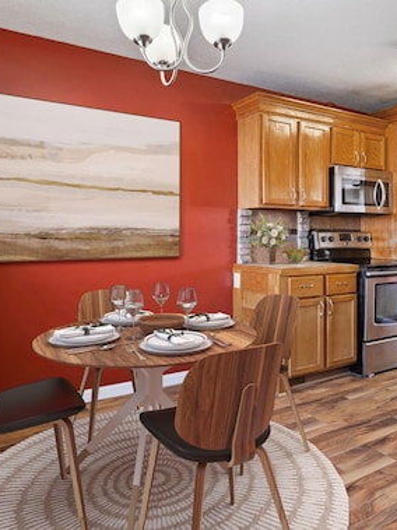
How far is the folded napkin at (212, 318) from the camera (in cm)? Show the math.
Edges: (185, 321), (232, 318)
Physical span ≈ 24.8 cm
Span in pixels = √((232 - 185)² + (321 - 318)²) = 47 px
Focal length ≈ 450 px
Depth = focal length × physical span / span in pixels = 450 × 24.8 / 47 = 237.4 cm
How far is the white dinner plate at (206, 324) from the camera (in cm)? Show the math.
Edges: (185, 326), (234, 321)
Physical span ≈ 25.0 cm
Span in pixels = √((234 - 185)² + (326 - 321)²) = 49 px
Depth = focal length × physical span / span in pixels = 450 × 25.0 / 49 = 229.6 cm
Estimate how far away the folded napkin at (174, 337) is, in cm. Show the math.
Edges: (154, 335), (198, 338)
Physical span ≈ 18.8 cm
Span in pixels = √((198 - 154)² + (338 - 335)²) = 44 px
Depth = focal length × physical span / span in pixels = 450 × 18.8 / 44 = 192.3 cm
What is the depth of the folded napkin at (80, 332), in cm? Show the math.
Edges: (53, 334), (115, 328)
Physical span ≈ 27.9 cm
Span in pixels = √((115 - 53)² + (334 - 328)²) = 62 px
Depth = focal length × physical span / span in pixels = 450 × 27.9 / 62 = 202.5 cm
